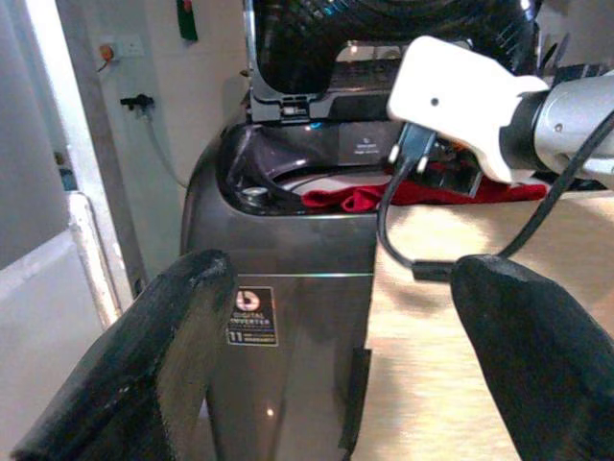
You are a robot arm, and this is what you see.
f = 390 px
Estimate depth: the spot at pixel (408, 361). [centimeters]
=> ~32.8 cm
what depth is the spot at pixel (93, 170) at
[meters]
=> ~0.268 m
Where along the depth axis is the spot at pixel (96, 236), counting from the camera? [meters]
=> ~0.280 m
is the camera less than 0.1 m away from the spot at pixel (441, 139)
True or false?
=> false
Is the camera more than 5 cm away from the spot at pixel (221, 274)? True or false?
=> true
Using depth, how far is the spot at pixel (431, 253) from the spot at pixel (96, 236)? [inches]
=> ~9.7 in
